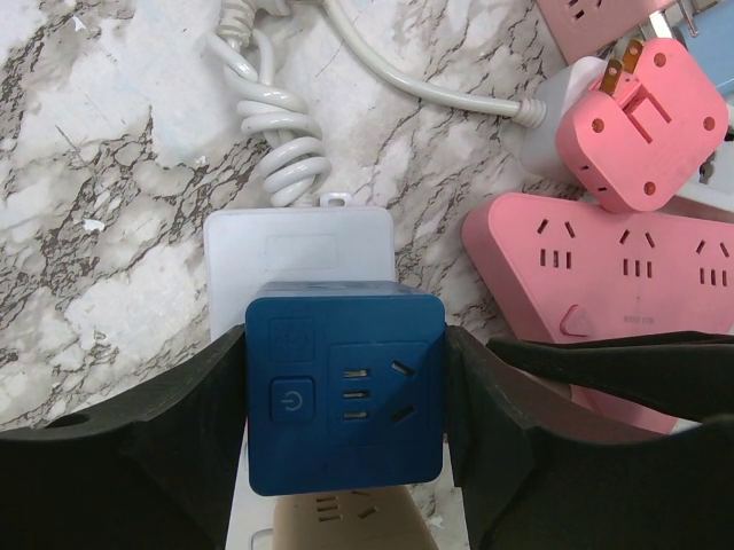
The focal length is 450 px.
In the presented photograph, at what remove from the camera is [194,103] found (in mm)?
202

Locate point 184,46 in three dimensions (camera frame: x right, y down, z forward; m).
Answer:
(-0.084, -0.105, 0.199)

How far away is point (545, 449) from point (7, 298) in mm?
227

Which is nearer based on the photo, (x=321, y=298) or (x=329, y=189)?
(x=321, y=298)

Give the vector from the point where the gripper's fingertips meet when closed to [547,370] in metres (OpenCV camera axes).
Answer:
(0.067, 0.012, 0.004)

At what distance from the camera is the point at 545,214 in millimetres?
201

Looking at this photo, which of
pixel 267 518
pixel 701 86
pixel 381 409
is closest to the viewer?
pixel 381 409

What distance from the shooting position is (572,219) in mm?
202

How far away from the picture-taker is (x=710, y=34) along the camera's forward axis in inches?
8.44

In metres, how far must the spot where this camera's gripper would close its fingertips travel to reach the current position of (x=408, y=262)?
0.084

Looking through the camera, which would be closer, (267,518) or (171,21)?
(171,21)

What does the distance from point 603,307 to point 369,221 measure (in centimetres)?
11.2

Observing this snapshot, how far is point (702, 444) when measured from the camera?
4.0 cm

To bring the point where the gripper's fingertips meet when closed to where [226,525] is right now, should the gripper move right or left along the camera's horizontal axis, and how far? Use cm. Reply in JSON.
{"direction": "left", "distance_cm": 3.1}

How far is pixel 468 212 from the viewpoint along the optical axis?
22.7 centimetres

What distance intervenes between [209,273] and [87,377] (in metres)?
0.084

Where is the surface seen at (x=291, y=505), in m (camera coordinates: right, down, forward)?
(-0.033, 0.095, 0.188)

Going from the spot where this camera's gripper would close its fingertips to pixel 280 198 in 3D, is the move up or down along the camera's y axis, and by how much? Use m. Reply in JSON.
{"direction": "up", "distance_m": 0.054}

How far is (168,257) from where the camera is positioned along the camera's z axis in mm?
205

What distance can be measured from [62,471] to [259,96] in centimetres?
17.2

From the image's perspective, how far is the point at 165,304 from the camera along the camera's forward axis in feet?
0.677

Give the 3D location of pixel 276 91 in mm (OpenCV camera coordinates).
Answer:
(-40, -81, 191)

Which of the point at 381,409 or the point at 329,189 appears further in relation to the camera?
the point at 329,189

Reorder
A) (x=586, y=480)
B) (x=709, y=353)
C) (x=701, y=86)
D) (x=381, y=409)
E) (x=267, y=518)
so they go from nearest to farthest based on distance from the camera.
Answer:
(x=586, y=480)
(x=709, y=353)
(x=381, y=409)
(x=701, y=86)
(x=267, y=518)

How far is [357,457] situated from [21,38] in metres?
0.220

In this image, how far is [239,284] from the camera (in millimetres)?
181

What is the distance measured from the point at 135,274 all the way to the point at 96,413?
0.461 ft
